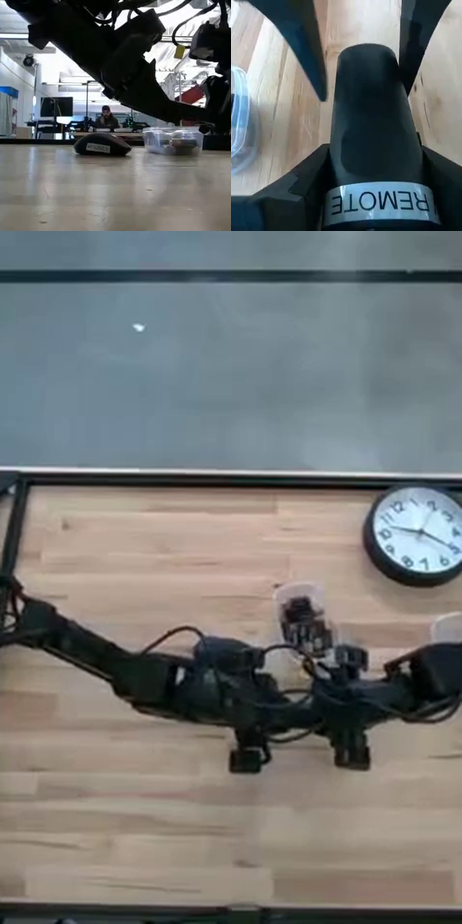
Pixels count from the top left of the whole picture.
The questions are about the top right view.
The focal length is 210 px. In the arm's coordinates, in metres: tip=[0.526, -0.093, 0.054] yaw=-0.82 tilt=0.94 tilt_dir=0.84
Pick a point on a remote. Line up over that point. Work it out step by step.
Remote: at (376, 135)
Where the gripper would land: (371, 153)
Offset right in the image ≈ 0.004 m
Offset up in the image ≈ -0.003 m
Image right, in the arm's axes = (cos(yaw), sin(yaw)) = (cos(-0.82), sin(-0.82)) = (0.682, -0.731)
Image up, in the arm's axes = (-sin(yaw), cos(yaw)) = (0.731, 0.682)
Move = offset right × image right + offset up × image up = 0.004 × (0.682, -0.731) + (-0.003) × (0.731, 0.682) = (0.001, -0.005) m
Target = tip + move = (0.526, -0.093) + (0.001, -0.005) = (0.527, -0.098) m
Distance to move = √(0.001² + (-0.005)²) = 0.005 m
Lined up before the move (within 0.02 m)? 0.005 < 0.02, so yes
